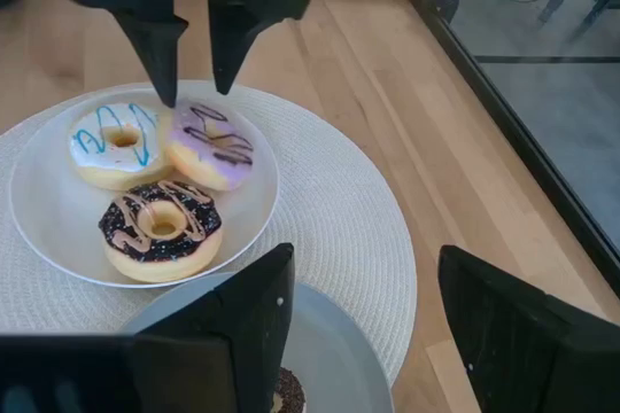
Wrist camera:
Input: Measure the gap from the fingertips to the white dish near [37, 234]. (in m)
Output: roughly 0.261 m
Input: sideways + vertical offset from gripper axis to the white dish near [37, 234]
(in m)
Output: left by 0.216 m; down by 0.053 m
